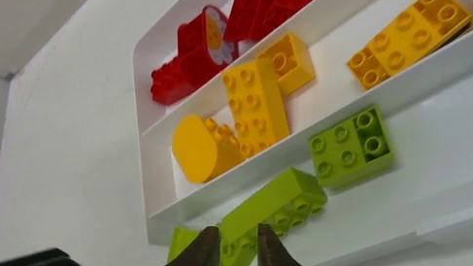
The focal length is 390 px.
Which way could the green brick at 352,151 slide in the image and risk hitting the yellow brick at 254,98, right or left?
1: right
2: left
2
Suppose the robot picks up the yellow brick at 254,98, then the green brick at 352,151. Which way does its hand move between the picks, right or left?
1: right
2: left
1
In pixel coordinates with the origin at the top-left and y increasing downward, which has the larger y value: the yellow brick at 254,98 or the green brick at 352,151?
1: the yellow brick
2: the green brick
2
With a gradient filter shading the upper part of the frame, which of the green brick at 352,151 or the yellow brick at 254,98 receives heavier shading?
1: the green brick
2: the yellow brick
2
